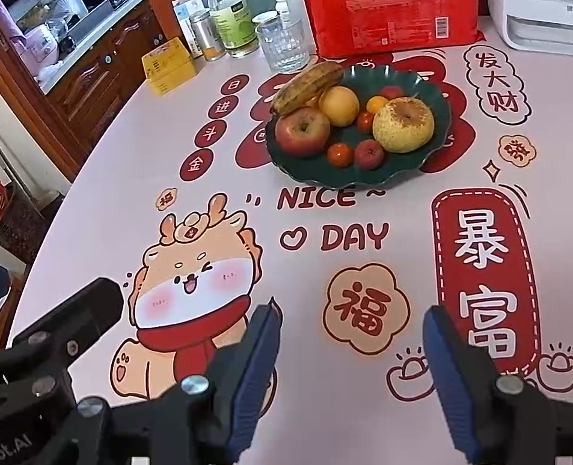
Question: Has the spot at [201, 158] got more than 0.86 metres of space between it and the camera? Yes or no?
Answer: No.

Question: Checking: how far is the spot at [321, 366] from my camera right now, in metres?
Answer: The spot at [321, 366] sits about 0.314 metres away.

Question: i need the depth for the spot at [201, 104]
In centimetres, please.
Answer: The spot at [201, 104] sits about 63.2 centimetres away.

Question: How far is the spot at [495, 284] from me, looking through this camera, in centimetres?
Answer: 30.0 centimetres or so.

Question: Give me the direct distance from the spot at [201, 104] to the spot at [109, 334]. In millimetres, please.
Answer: 425 millimetres

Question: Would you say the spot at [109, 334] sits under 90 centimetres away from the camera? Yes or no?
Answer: Yes.

